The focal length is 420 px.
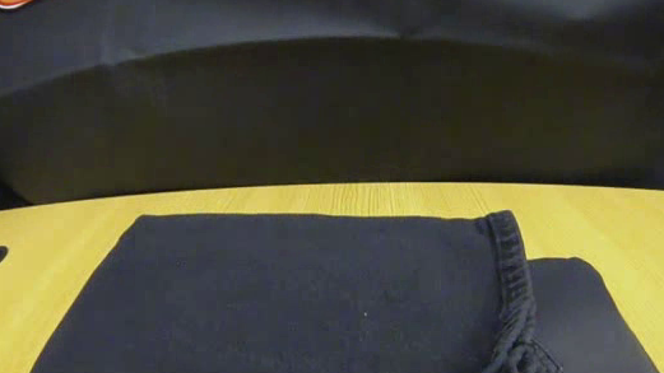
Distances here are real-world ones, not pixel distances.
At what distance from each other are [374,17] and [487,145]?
0.192 m

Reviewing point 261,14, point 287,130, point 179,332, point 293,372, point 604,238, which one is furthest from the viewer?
point 287,130

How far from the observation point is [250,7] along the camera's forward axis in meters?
0.357

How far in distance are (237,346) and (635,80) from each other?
18.81 inches

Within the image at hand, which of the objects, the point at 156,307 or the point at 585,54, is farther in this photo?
the point at 585,54

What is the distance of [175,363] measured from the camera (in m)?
0.181

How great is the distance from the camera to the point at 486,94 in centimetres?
37.8

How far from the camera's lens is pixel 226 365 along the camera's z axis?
7.00 inches

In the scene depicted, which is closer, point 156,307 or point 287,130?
point 156,307

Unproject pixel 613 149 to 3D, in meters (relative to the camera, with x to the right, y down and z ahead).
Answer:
(0.325, -0.067, 0.402)

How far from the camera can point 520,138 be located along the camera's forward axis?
15.81 inches

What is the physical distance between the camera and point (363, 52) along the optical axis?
37.2 centimetres

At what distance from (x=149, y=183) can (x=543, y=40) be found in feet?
1.451

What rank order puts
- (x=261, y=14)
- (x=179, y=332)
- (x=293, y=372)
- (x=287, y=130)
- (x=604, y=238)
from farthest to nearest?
(x=287, y=130)
(x=261, y=14)
(x=604, y=238)
(x=179, y=332)
(x=293, y=372)

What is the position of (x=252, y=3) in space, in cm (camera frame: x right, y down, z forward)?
(-8.9, -20.2, 35.5)

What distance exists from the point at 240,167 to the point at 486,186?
26.4cm

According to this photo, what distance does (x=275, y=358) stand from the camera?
0.181 m

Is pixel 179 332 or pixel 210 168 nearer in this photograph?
pixel 179 332

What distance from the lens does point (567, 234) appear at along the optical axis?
1.071ft

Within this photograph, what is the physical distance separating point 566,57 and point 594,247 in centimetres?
22.5

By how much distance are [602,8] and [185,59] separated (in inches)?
16.37

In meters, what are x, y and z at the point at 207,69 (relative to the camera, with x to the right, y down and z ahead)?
(-0.130, -0.134, 0.381)

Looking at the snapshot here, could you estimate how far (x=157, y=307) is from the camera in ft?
0.728
